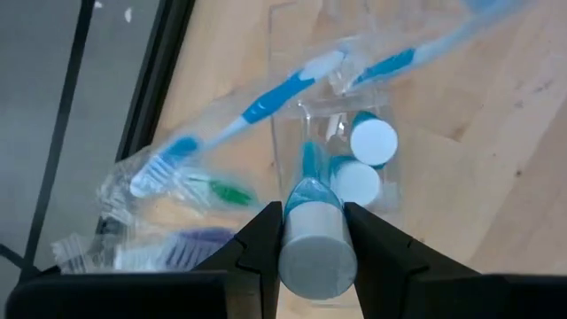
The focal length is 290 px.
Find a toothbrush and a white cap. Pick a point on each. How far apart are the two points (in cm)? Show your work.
Toothbrush: pixel (152, 177), depth ≈ 27.3 cm
White cap: pixel (317, 256), depth ≈ 7.5 cm
Difference in the image plane ≈ 13.5 cm
Depth difference = 27.3 − 7.5 = 19.8 cm
Distance = √(difference in the image plane² + depth difference²) = √(13.5² + 19.8²) = 24.0 cm
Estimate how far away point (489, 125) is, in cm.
20.5
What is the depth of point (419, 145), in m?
0.218
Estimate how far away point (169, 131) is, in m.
0.272
